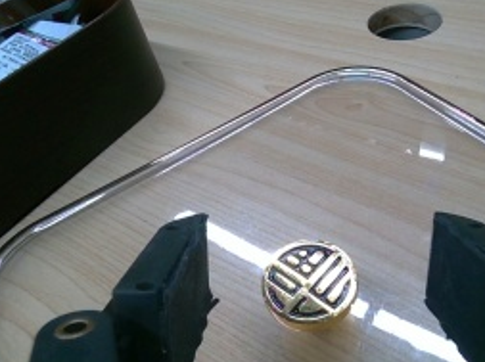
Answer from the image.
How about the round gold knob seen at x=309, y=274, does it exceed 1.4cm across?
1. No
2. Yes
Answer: 2
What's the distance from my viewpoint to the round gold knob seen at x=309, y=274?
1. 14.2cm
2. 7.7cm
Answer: 1
